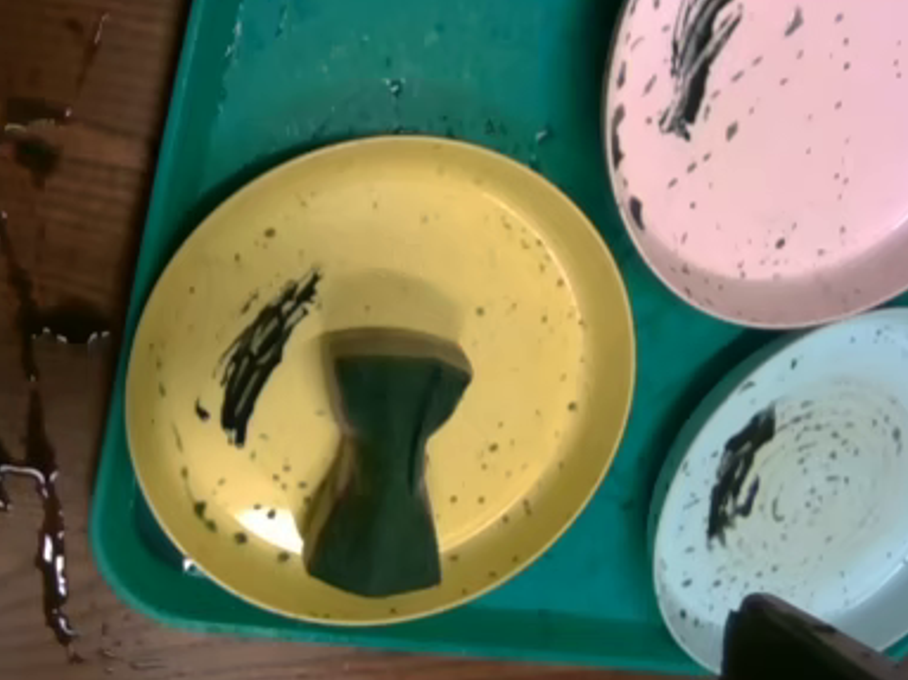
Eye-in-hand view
the tray at column 373, row 29 height off gripper centerline, wrist view:
up by 57 mm
gripper advance to level with the tray at column 373, row 29:
204 mm
distance from fingertips to the white plate at column 878, row 479:
370 mm
